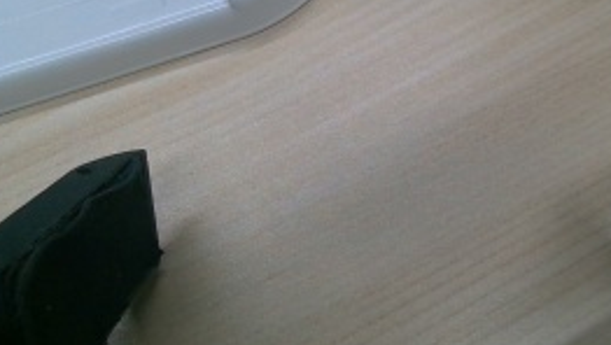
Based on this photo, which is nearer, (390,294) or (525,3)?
(390,294)

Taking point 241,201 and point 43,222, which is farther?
point 241,201

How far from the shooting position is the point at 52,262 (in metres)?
0.065

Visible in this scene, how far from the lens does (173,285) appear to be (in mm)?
100

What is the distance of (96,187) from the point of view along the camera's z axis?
0.076 m

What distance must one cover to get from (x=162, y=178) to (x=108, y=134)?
0.056 feet

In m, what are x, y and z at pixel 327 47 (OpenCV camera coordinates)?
(0.005, -0.030, 0.119)

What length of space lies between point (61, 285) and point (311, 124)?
60 millimetres

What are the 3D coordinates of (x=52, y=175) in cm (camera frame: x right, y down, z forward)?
(-5.3, 0.1, 11.1)

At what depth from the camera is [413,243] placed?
3.89 inches

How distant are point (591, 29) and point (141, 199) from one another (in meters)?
0.108

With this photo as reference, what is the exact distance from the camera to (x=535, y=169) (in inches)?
4.05

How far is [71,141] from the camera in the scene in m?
0.114

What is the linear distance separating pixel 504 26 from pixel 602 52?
2.4 cm

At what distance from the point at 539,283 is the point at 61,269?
0.264 feet

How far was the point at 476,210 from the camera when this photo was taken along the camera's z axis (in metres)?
0.100

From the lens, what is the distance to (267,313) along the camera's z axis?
96 mm

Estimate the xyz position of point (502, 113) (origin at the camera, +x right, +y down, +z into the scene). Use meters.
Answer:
(0.044, -0.013, 0.109)

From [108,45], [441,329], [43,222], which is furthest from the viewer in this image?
[108,45]

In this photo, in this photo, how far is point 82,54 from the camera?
0.112 metres

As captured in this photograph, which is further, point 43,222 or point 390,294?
point 390,294

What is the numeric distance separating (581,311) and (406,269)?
33 millimetres

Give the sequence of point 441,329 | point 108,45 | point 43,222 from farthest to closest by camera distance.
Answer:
point 108,45, point 441,329, point 43,222
